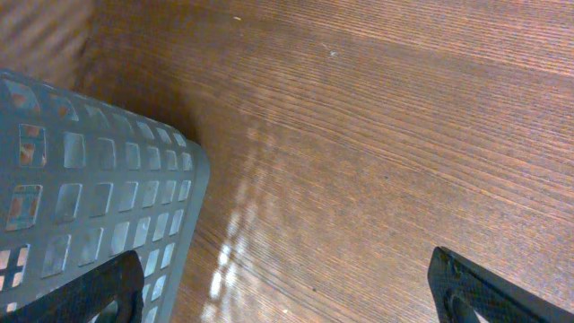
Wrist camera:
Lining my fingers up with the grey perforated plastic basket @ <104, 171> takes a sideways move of thirteen centimetres to the left.
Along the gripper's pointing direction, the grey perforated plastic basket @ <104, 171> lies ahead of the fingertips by eleven centimetres.
